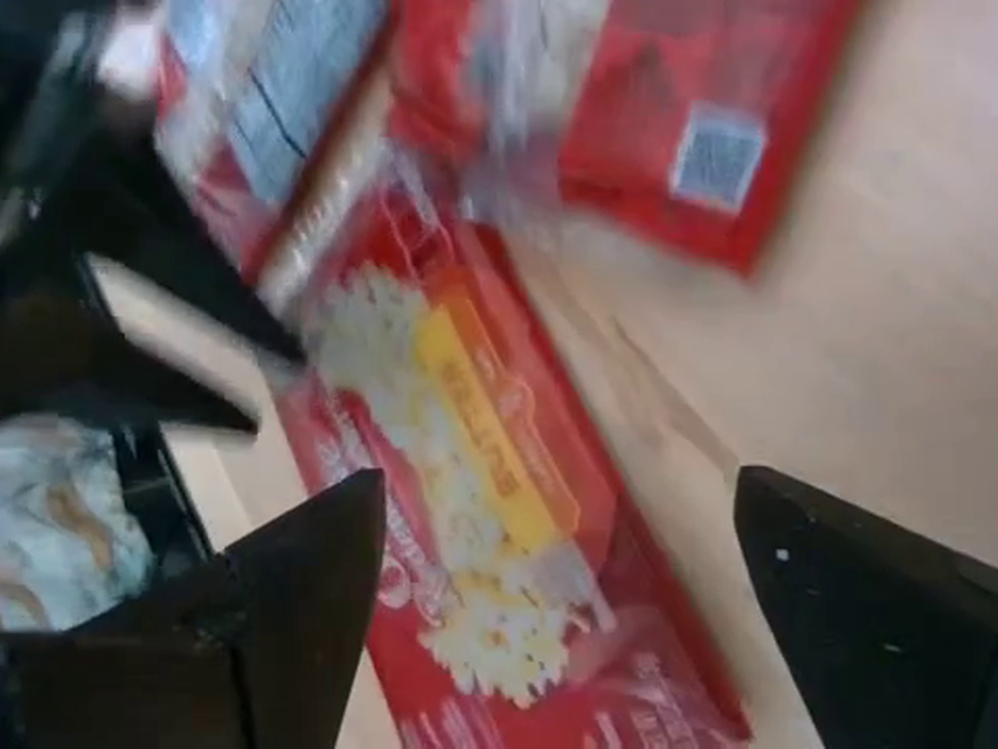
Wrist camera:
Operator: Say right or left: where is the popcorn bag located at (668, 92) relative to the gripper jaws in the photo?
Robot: right
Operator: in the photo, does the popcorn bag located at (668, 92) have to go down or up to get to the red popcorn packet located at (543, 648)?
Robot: down
